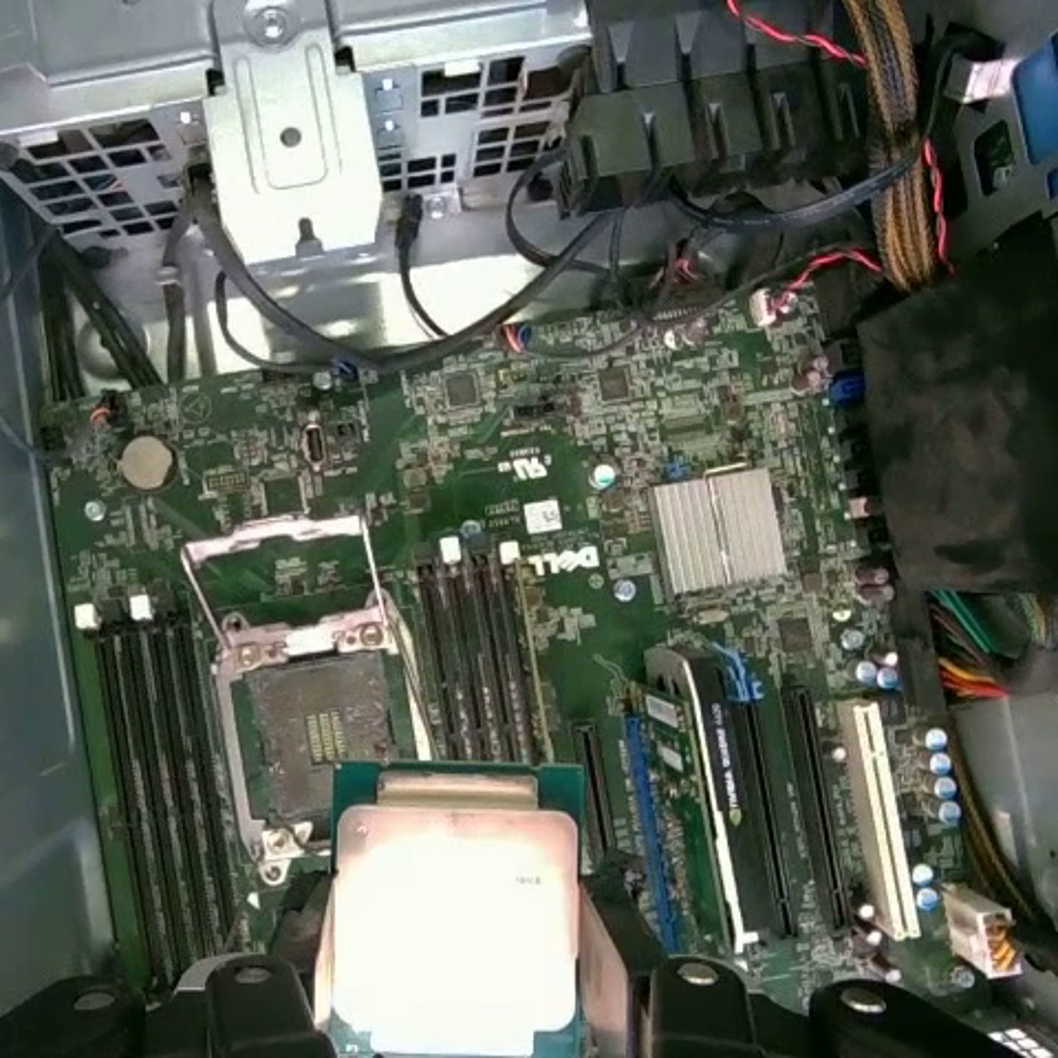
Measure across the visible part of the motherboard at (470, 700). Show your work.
Real size ≈ 30.7 cm
Edge pixels: (91, 756), (890, 639)
Apparent size = √((890 − 91)² + (756 − 639)²) = 808 px
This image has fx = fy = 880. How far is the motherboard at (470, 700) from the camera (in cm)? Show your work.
Depth = focal length × real size ÷ apparent size = 880 × 30.7 ÷ 808 = 33.4 cm
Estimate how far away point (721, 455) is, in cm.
33.5
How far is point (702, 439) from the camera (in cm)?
33.5
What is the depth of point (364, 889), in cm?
15.1
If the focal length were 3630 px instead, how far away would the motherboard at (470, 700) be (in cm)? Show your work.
Depth = focal length × real size ÷ apparent size = 3630 × 30.7 ÷ 808 = 137.9 cm
